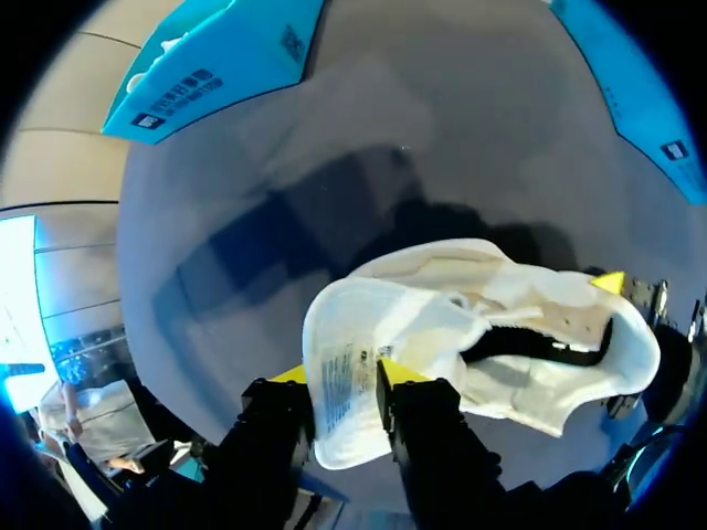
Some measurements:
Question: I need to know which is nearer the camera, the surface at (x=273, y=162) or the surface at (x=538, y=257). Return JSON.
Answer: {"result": "surface at (x=538, y=257)"}

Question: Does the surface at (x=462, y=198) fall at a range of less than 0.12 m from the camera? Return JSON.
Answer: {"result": false}

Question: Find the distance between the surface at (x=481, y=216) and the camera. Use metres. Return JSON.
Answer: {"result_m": 0.174}

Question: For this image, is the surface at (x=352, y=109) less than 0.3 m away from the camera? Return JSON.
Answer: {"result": true}

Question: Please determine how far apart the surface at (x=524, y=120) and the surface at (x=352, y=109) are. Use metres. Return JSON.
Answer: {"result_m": 0.174}

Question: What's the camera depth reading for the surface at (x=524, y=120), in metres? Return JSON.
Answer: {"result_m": 0.145}

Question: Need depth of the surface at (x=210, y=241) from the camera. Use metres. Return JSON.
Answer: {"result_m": 0.258}

